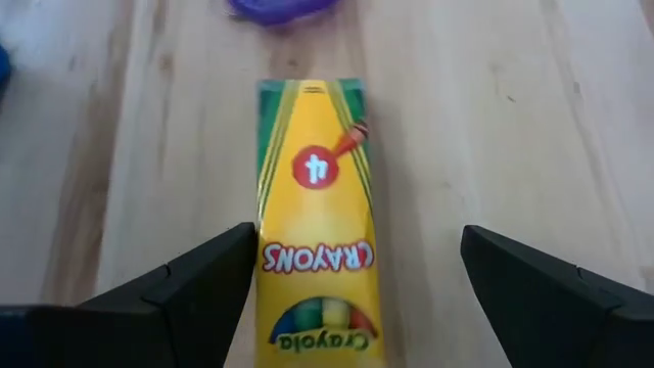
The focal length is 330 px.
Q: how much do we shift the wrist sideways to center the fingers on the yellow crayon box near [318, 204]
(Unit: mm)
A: left: 13 mm
